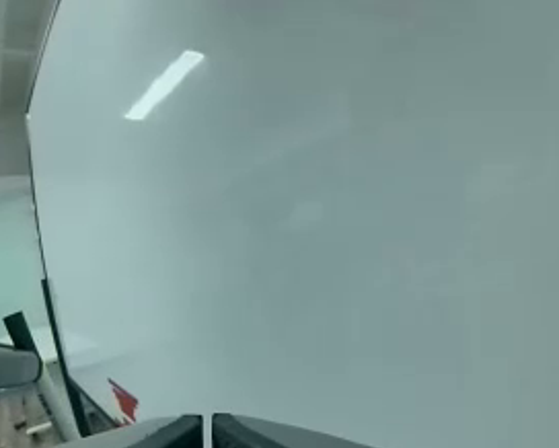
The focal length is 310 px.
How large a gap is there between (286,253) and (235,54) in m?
0.132

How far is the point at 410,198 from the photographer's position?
0.133 m

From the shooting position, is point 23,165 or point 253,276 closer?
point 253,276

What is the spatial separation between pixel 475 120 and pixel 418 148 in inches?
1.00

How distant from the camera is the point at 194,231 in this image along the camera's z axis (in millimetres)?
234

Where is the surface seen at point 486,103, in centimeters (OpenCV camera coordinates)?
(8.0, -4.7, 11.1)

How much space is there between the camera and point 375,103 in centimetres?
14.0

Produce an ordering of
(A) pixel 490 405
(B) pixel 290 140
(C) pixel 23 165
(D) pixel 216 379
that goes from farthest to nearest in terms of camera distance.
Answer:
(C) pixel 23 165
(D) pixel 216 379
(B) pixel 290 140
(A) pixel 490 405

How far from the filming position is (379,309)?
0.472ft

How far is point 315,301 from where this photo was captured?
0.547 feet

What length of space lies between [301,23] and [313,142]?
0.220 ft

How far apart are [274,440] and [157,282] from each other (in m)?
0.239

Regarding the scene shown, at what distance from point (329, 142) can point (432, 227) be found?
63mm

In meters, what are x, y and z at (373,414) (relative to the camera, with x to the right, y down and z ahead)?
(0.052, 0.096, 0.145)

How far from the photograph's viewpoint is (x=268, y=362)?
0.192m

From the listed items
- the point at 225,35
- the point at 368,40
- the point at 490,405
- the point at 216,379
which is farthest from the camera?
the point at 216,379

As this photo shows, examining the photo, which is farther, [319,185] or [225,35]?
[225,35]

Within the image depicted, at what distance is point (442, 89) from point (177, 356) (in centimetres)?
28.5

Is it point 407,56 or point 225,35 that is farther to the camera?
point 225,35

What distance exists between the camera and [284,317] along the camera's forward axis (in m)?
0.181

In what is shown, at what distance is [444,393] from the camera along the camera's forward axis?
12.3 cm

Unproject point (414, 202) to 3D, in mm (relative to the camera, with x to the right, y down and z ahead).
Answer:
(57, -10, 132)

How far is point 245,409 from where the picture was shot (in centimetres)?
20.9
